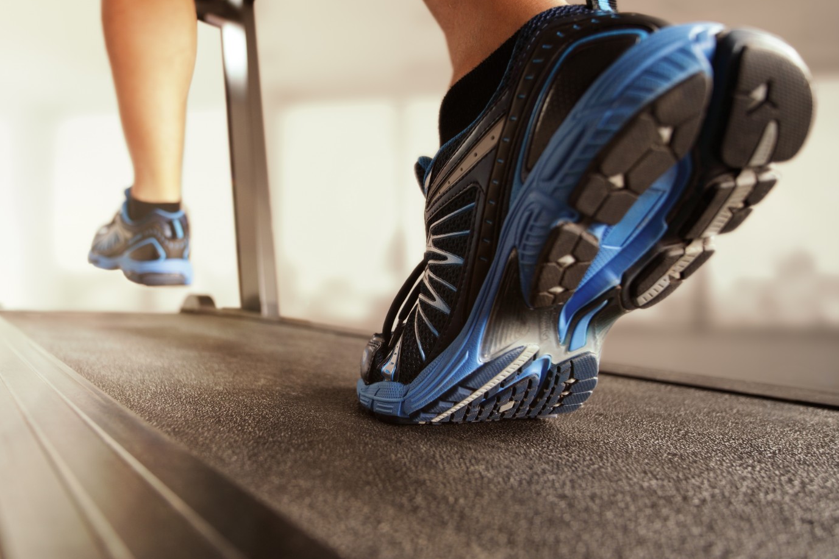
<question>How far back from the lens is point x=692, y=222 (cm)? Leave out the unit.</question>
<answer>34.9</answer>
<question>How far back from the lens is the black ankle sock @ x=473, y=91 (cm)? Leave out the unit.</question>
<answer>44.6</answer>
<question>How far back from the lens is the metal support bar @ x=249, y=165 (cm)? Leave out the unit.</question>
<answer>166.6</answer>
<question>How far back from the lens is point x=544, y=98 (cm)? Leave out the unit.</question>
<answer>36.0</answer>
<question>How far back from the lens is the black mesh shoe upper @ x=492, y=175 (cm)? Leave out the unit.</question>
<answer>39.4</answer>
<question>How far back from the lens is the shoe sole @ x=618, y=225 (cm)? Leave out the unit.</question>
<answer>35.4</answer>
